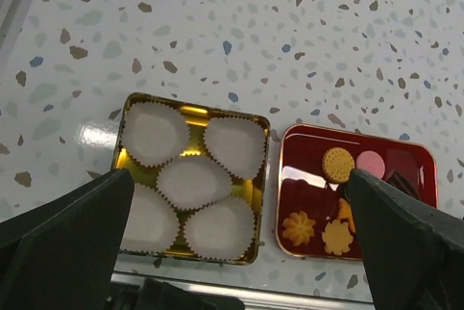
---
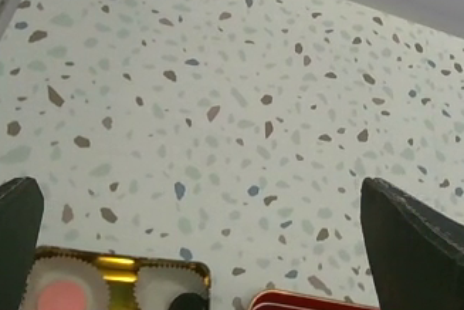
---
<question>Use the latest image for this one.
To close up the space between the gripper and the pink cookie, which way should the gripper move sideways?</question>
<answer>Left</answer>
